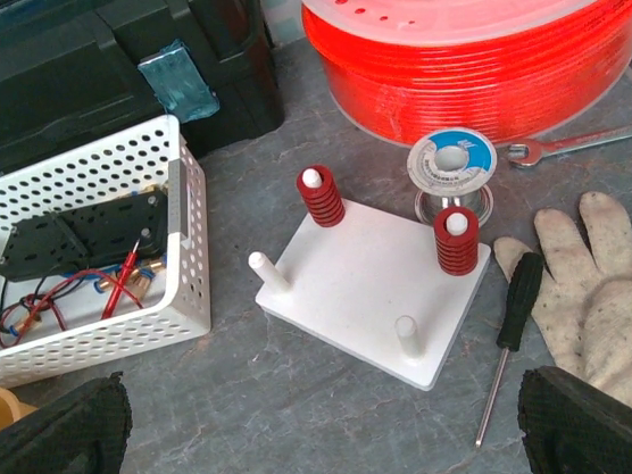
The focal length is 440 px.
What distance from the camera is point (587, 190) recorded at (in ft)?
1.17

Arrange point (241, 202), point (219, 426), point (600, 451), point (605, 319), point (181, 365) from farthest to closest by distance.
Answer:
1. point (241, 202)
2. point (181, 365)
3. point (219, 426)
4. point (605, 319)
5. point (600, 451)

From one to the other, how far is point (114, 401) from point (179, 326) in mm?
279

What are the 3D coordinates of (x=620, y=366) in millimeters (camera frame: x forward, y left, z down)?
(268, -185, 79)

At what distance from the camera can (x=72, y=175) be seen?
17.58 inches

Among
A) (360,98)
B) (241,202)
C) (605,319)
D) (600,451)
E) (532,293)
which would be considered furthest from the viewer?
(241,202)

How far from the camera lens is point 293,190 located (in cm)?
44.2

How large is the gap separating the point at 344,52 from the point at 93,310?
1.118 ft

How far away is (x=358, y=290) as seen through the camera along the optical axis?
1.159 ft

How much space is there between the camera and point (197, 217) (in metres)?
0.42

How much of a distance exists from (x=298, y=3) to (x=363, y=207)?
1.062 ft

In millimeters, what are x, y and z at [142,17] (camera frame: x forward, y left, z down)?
(337, 134, -169)

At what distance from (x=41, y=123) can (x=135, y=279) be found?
6.65 inches

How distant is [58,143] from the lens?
422 mm

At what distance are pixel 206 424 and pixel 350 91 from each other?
0.32m

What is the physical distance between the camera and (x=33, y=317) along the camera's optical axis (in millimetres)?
434

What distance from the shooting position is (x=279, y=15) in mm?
572

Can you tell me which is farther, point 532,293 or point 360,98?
point 360,98

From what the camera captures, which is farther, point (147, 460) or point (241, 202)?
point (241, 202)

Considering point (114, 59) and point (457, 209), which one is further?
point (114, 59)

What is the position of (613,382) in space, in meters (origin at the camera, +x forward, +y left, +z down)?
(0.268, -0.181, 0.088)

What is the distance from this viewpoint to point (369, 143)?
0.44 m

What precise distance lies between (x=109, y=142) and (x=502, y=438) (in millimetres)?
413
